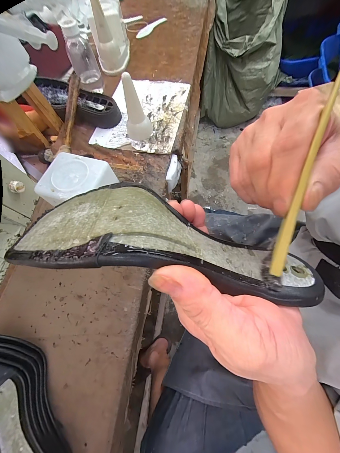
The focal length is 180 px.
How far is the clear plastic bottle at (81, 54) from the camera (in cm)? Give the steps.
Edges: (65, 16), (95, 91)
Real span: about 23.7 cm
Span in the image = sqrt((95 - 65)^2 + (91 - 16)^2) = 81 px
Depth = focal length * real span / span in the image = 180 * 23.7 / 81 = 52.7 cm
